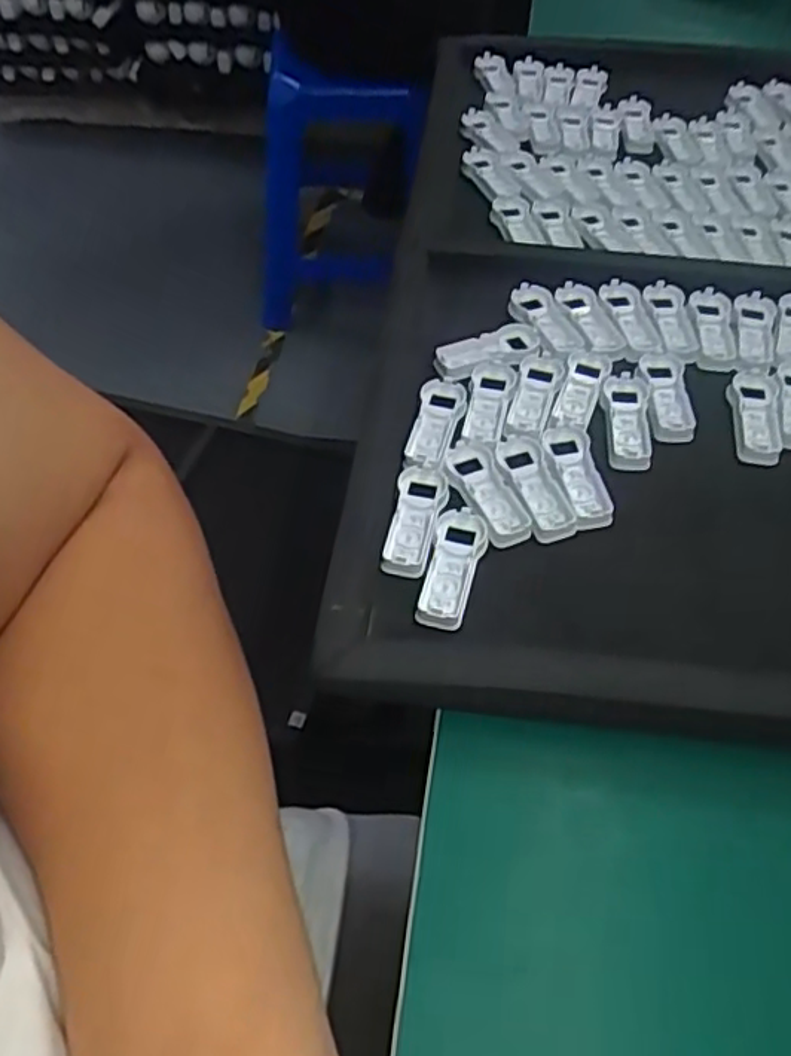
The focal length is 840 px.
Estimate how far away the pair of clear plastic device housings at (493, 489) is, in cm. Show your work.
Edge pixels: (456, 444), (518, 544)
Real size: about 5.2 cm
Apparent size = sqrt((518 - 456)^2 + (544 - 444)^2) = 118 px
Depth = focal length * real size / apparent size = 840 * 5.2 / 118 = 37.0 cm
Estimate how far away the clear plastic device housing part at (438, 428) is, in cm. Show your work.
Edge pixels: (448, 380), (424, 466)
Real size: about 4.2 cm
Apparent size = sqrt((448 - 424)^2 + (466 - 380)^2) = 89 px
Depth = focal length * real size / apparent size = 840 * 4.2 / 89 = 39.6 cm
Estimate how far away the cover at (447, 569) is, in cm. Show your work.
Edge pixels: (468, 508), (436, 629)
Real size: about 5.2 cm
Apparent size = sqrt((468 - 436)^2 + (629 - 508)^2) = 125 px
Depth = focal length * real size / apparent size = 840 * 5.2 / 125 = 34.9 cm
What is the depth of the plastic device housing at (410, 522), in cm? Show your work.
Edge pixels: (428, 467), (404, 578)
Real size: about 4.9 cm
Apparent size = sqrt((428 - 404)^2 + (578 - 467)^2) = 114 px
Depth = focal length * real size / apparent size = 840 * 4.9 / 114 = 36.1 cm
